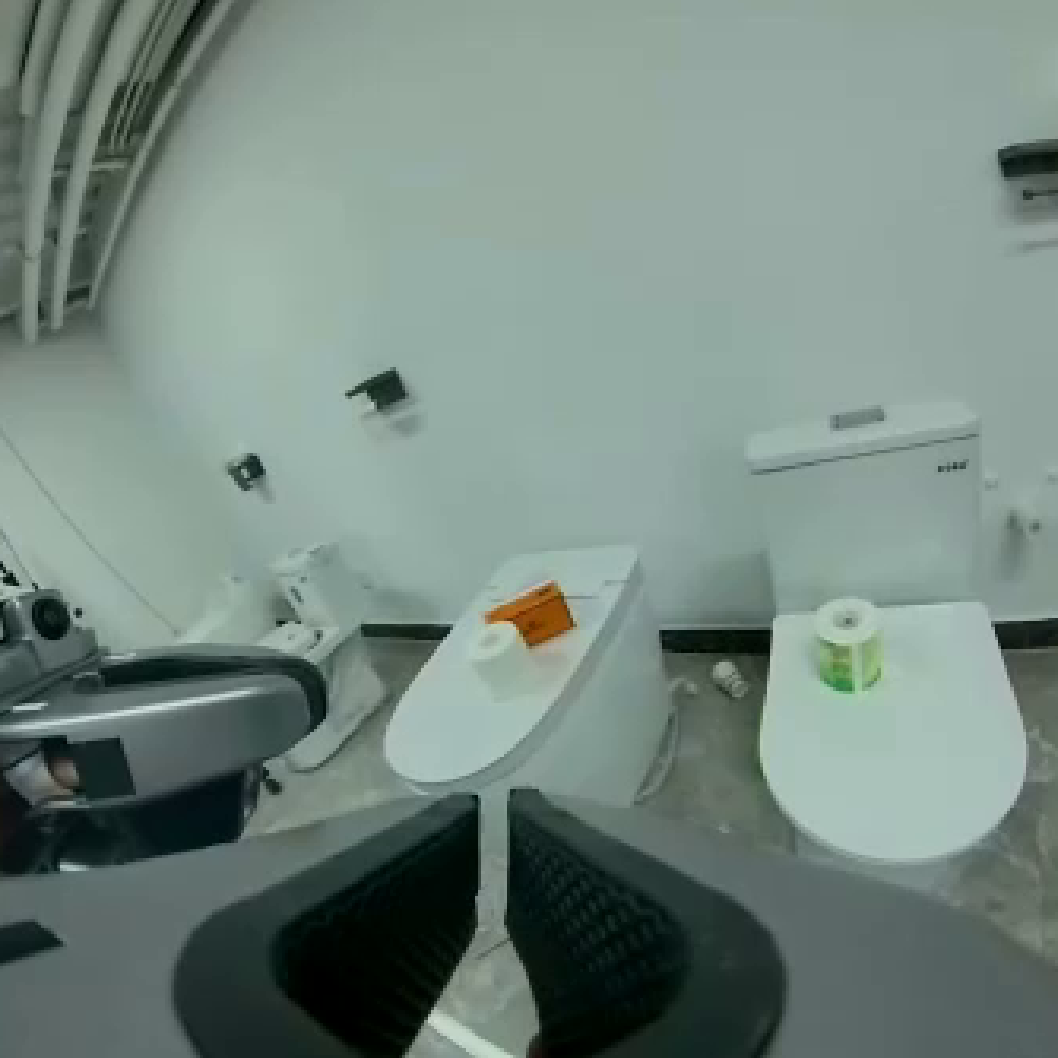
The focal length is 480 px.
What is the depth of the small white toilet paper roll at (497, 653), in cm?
86.5
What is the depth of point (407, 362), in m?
1.428
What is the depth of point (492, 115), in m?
0.893
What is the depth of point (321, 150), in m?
1.143
